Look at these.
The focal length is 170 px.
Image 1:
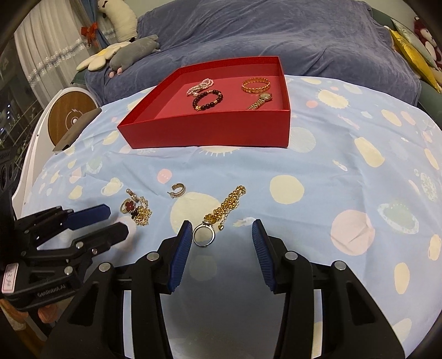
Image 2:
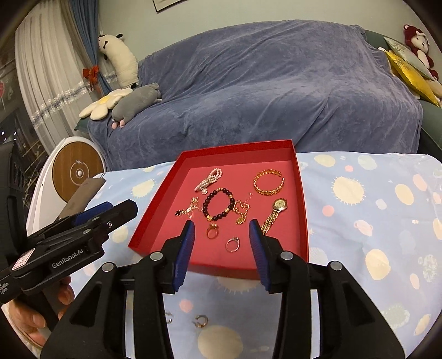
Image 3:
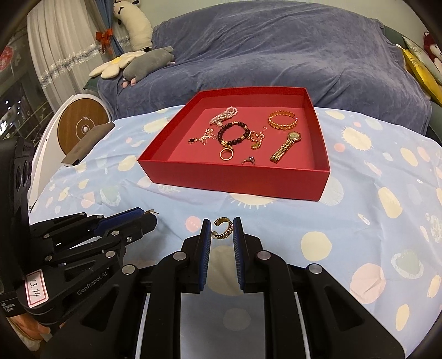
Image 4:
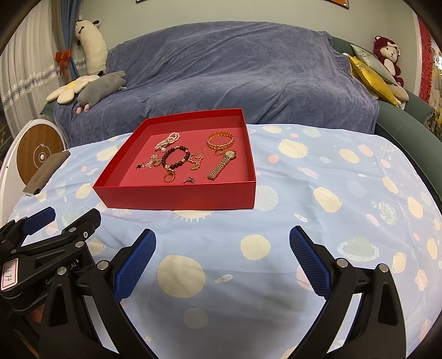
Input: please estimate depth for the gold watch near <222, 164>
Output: 28.8 cm
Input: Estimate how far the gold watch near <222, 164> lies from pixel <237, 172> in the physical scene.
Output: 3.0 cm
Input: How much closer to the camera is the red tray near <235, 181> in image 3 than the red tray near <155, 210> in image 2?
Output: 9.3 cm
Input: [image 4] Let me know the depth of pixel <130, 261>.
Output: 6.7 cm
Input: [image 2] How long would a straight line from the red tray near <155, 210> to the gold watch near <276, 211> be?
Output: 20.4 cm
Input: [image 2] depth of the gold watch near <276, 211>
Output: 24.7 cm
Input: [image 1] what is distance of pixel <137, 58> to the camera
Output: 89.3 cm
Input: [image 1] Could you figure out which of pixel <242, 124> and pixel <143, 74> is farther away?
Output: pixel <143, 74>
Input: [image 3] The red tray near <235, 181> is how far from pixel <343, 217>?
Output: 13.6 cm
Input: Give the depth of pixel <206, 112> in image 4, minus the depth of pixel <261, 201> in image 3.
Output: 17.7 cm
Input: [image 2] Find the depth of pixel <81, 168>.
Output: 89.0 cm
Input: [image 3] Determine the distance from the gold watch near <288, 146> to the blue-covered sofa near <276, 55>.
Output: 80.2 cm
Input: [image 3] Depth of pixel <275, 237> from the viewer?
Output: 16.3 cm
